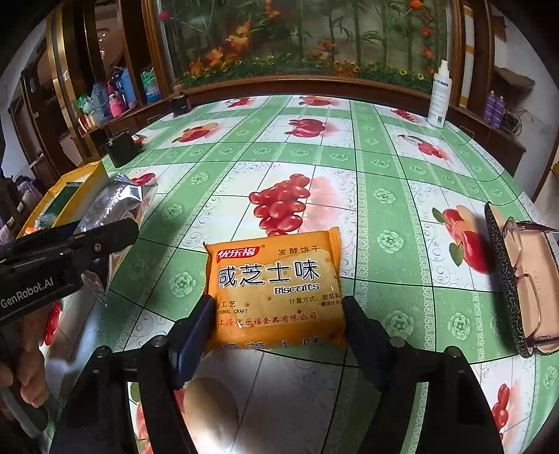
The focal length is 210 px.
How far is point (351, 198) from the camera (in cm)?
18.8
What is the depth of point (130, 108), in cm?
107.4
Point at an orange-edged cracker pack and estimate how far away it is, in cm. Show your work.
Position in the image: (276, 292)
Edges: (205, 292), (340, 285)
Size in the image = sqrt((340 - 205)^2 + (292 - 285)^2) = 135 px
Real size ≈ 7.6 cm
Distance from the camera = focal length * real size / size in the image = 210 * 7.6 / 135 = 11.8 cm
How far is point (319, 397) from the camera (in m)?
0.091
